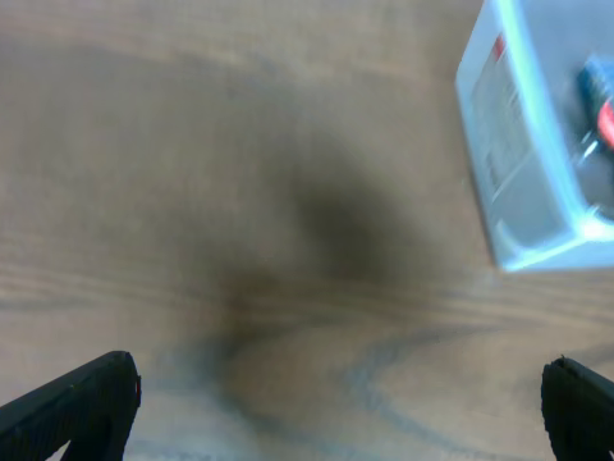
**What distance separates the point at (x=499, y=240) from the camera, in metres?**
Around 0.249 m.

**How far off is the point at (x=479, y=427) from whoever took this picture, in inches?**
Around 8.8 in.

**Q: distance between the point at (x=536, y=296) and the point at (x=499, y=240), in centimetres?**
Around 4.5 cm.

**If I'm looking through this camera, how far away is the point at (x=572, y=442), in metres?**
Around 0.080 m.

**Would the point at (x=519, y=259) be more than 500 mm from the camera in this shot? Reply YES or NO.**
NO.

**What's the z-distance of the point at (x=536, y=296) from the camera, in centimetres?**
Around 25.2 cm.

